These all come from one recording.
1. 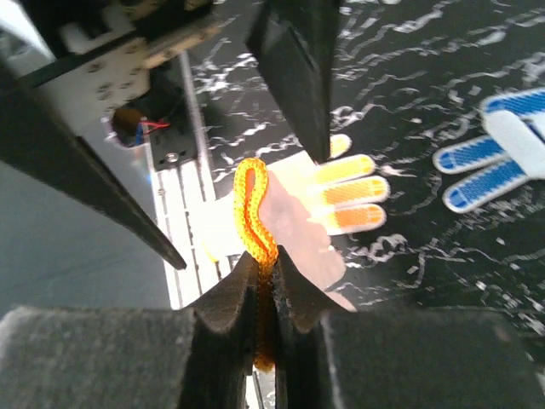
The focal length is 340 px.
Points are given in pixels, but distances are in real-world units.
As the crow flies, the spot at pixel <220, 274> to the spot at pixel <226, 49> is 12.5 in.
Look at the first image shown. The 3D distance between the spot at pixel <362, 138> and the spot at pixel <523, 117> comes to 6.4 in.
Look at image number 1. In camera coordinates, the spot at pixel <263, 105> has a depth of 17.5 in.
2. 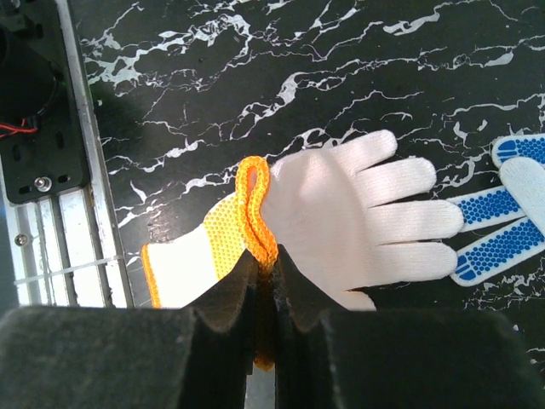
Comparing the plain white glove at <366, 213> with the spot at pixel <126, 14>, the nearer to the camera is the plain white glove at <366, 213>.
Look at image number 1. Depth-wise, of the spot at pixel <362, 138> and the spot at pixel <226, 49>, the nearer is the spot at pixel <362, 138>.
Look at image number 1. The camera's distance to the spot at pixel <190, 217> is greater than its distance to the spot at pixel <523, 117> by 4.2 in.
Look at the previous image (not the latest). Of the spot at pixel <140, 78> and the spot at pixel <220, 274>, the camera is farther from the spot at pixel <220, 274>.
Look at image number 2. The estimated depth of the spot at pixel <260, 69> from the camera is 11.9 in.
